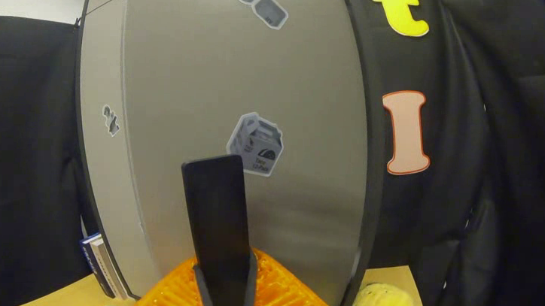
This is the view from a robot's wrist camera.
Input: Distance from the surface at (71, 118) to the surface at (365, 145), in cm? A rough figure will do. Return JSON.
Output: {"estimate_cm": 129}
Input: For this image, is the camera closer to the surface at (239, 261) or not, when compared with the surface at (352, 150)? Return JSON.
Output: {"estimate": true}
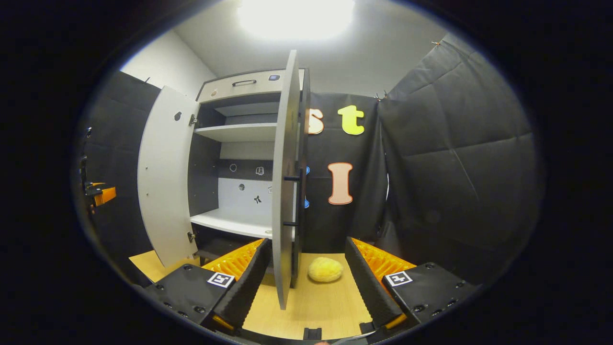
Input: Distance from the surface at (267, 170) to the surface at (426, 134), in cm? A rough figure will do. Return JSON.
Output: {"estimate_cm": 81}
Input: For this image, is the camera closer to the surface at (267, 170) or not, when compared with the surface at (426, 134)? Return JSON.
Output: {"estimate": false}
